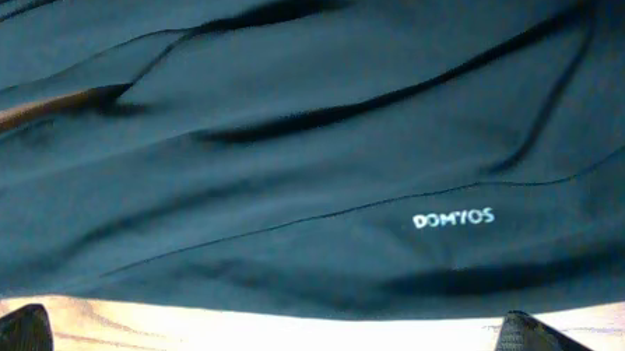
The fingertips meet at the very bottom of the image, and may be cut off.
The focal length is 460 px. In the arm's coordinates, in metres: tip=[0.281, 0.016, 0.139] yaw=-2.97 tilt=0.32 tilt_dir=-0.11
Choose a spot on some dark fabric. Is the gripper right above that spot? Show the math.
Dark fabric: pixel (397, 136)
Where the gripper would land: (367, 152)
Gap right in the picture ≈ 0.014 m
Gap up in the picture ≈ 0.010 m
Picture right, in the arm's axes = (cos(yaw), sin(yaw)) = (cos(-2.97), sin(-2.97)) = (-0.985, -0.171)
Picture up, in the arm's axes = (-sin(yaw), cos(yaw)) = (0.171, -0.985)
Move = gap right · picture right + gap up · picture up = 0.014 · (-0.985, -0.171) + 0.010 · (0.171, -0.985) = (-0.012, -0.012) m
Target = tip + move = (0.281, 0.016) + (-0.012, -0.012) = (0.269, 0.004) m
Distance to move = √((-0.012)² + (-0.012)²) = 0.017 m
Lined up (within 0.02 m)? 0.017 < 0.02, so yes
